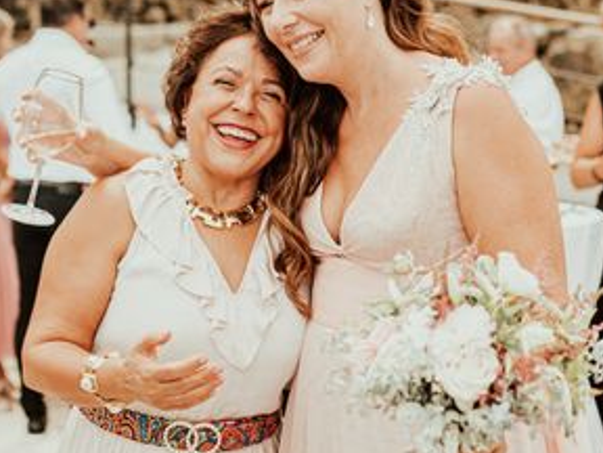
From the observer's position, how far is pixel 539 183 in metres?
2.50

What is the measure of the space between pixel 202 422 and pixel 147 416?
0.33ft

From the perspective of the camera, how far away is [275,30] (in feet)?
8.35

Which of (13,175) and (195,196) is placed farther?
(13,175)

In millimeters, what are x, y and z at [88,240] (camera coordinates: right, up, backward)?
(-391, -24, -2646)

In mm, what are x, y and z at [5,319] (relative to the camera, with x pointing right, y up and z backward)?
(-1364, -428, -6661)

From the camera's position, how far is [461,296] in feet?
6.98

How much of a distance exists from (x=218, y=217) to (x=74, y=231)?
267 millimetres

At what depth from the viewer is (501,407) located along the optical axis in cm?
210

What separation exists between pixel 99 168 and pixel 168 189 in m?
0.36

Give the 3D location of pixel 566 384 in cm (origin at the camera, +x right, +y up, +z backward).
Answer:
(40, -24, -213)

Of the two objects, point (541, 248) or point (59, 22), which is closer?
point (541, 248)

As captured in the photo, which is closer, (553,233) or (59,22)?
(553,233)

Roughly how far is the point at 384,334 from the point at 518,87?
458cm

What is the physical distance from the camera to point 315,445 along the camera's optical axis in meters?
2.64

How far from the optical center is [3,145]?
646cm

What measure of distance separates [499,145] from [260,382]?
24.3 inches

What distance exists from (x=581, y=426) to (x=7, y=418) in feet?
13.6

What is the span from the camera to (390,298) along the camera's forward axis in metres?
2.19

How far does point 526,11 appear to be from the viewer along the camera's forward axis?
910cm

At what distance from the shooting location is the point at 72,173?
572 centimetres
